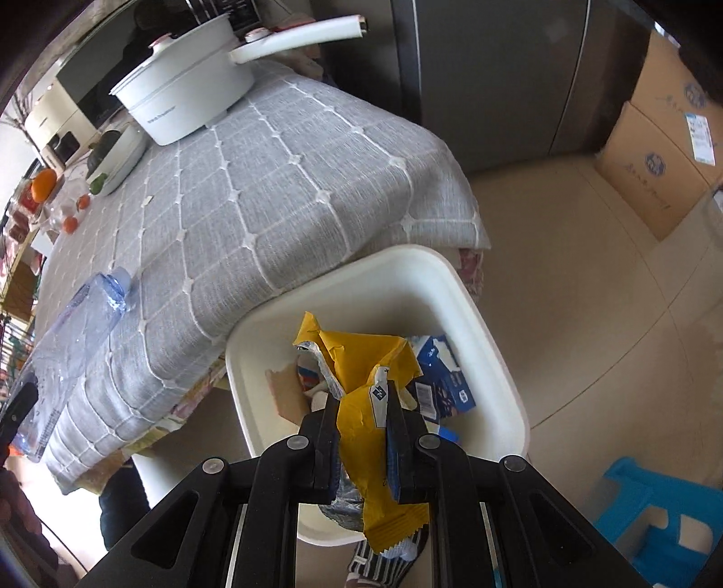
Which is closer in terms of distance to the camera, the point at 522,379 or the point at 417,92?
the point at 417,92

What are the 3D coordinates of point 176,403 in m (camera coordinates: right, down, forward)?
(-0.202, 0.092, 0.240)

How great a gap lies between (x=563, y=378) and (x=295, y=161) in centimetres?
54.9

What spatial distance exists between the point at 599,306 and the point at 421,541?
583mm

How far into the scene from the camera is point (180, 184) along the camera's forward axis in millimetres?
275

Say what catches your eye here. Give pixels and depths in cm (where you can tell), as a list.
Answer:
- torn yellow snack wrapper (362,407): 9.6 cm
- blue stool (687,494)
- blue carton (445,380): 28.9 cm
- white trash bin (479,326): 21.3 cm

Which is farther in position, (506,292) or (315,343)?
(506,292)

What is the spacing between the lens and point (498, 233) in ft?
1.72

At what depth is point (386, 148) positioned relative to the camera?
0.718 ft

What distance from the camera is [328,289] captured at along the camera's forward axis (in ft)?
0.83

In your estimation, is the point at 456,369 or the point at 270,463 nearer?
the point at 270,463

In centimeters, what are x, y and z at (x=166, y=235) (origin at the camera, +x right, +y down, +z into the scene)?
(-22.0, -9.3, 24.5)

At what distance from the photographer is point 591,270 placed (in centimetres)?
46.8

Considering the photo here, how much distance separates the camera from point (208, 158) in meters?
0.28

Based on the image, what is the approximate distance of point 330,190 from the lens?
21.0 centimetres

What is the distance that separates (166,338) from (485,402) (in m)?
0.31

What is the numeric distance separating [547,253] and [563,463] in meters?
0.43

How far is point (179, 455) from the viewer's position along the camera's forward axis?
47.2 centimetres
